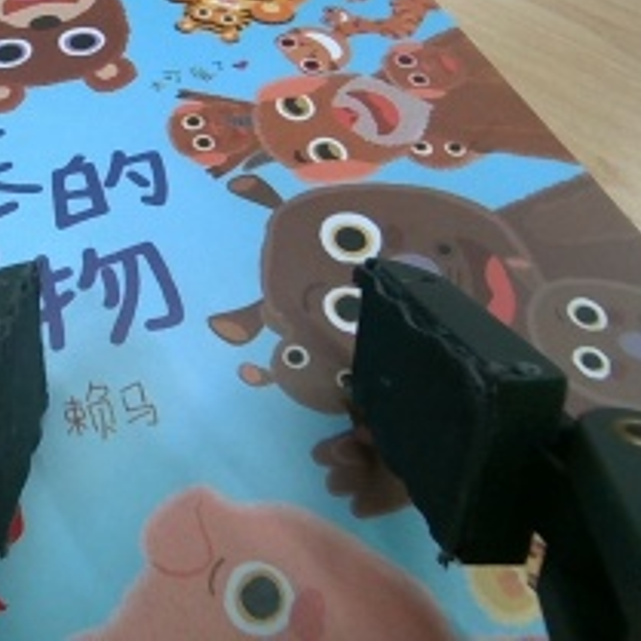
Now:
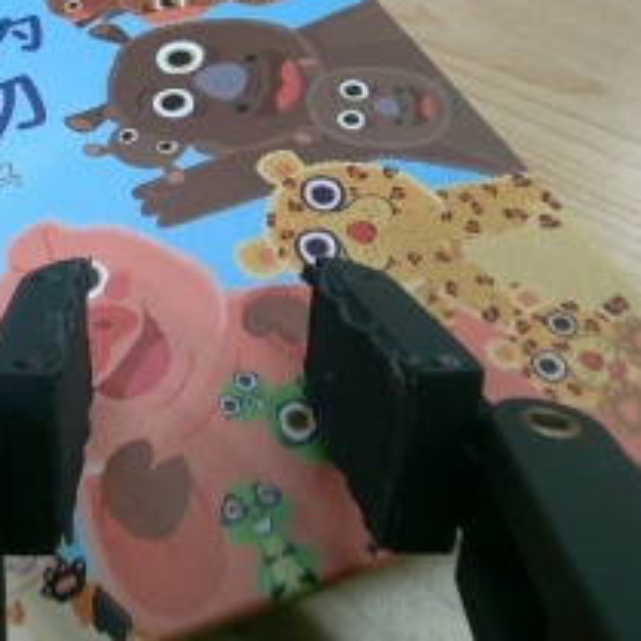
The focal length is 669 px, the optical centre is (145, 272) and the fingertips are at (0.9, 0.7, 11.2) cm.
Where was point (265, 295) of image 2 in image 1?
out of view
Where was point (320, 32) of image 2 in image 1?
[528, 219]
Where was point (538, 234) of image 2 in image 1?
out of view
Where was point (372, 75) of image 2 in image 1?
[607, 293]
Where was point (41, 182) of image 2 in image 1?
[185, 420]
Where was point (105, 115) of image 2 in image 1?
[262, 318]
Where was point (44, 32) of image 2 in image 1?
[169, 178]
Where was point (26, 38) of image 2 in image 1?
[146, 185]
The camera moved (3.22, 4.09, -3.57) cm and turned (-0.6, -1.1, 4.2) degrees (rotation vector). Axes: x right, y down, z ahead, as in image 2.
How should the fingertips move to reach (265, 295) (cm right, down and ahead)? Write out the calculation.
In image 1: out of view, so can't triangulate
Estimated depth ~ 12.0 cm
Right of the camera = (x - centre x) * depth / focal length = (265 - 145) * 12.0 / 669 = 2.2 cm
Down from the camera = (y - centre y) * depth / focal length = (295 - 272) * 12.0 / 669 = 0.4 cm
From the fingertips = (right, down, depth) - fingertips = (2.2, 0.4, 12.0) - (0.9, 0.7, 11.2) = (1.3, -0.3, 0.8) cm
Between the fingers? maybe
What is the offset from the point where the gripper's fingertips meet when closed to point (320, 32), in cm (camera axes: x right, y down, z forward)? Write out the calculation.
In image 1: (528, 219)
Lens distortion: small
Corrected for the turn = (528, 219) rotated by (0.6, 1.1, -4.2) degrees = (540, 183)
Parallax in x = 540 - 320 = 220 px
Pixels from centre = 540 - 145 = 395 px
Depth = (focal length * move right - pixels from centre * move ahead) / parallax = (669 * 3.22 - 395 * (-3.57)) / 220 = (2154.18 - (-1410.15)) / 220 = 3564.33 / 220 = 16.2 cm
Right of the camera = (x - centre x) * depth / focal length = (320 - 145) * 16.2 / 669 = 4.2 cm
Down from the camera = (y - centre y) * depth / focal length = (32 - 272) * 16.2 / 669 = -5.8 cm
From the fingertips = (right, down, depth) - fingertips = (4.2, -5.8, 16.2) - (0.9, 0.7, 11.2) = (3.3, -6.5, 5.0) cm
Between the fingers? no
